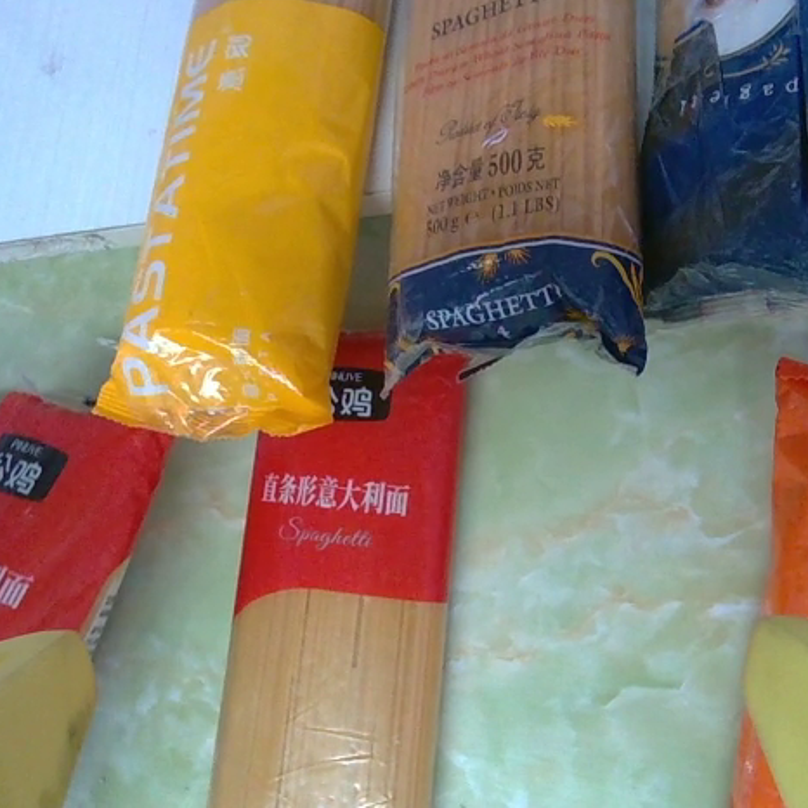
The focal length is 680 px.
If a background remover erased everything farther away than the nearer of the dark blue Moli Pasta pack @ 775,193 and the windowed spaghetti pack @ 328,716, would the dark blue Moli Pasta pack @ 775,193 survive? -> Yes.
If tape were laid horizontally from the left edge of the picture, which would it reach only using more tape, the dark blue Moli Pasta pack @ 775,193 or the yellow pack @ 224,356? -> The dark blue Moli Pasta pack.
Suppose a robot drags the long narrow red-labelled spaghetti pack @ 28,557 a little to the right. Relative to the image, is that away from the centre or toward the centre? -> Toward the centre.
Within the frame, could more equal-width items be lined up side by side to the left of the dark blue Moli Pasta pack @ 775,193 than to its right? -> Yes.
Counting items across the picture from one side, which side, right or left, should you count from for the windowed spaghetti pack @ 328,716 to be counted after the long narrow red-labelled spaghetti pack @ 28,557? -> Left.
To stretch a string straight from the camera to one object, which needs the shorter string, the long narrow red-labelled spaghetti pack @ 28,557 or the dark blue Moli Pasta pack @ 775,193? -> The dark blue Moli Pasta pack.
